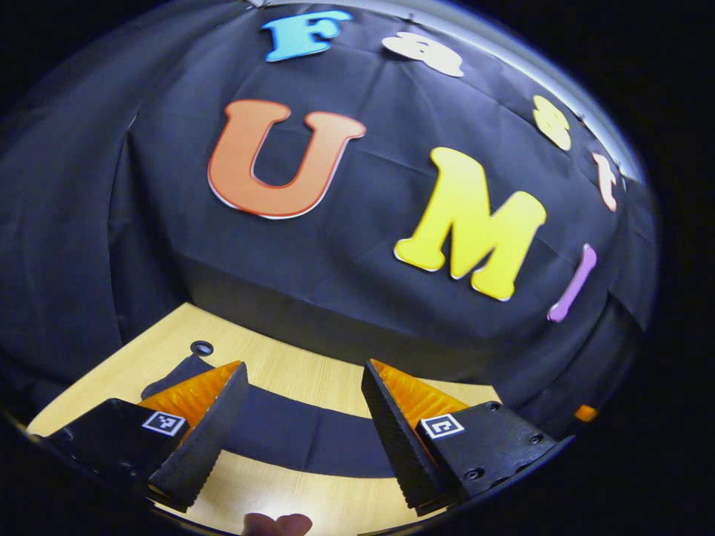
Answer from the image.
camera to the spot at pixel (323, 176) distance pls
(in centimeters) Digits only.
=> 44.8
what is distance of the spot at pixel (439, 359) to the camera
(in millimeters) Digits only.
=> 599
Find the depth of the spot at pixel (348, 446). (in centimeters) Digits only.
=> 32.6
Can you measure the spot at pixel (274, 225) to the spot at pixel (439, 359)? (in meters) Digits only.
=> 0.581
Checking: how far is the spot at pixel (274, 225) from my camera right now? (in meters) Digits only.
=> 0.468
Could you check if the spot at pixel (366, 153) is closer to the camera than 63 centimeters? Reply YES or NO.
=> YES.
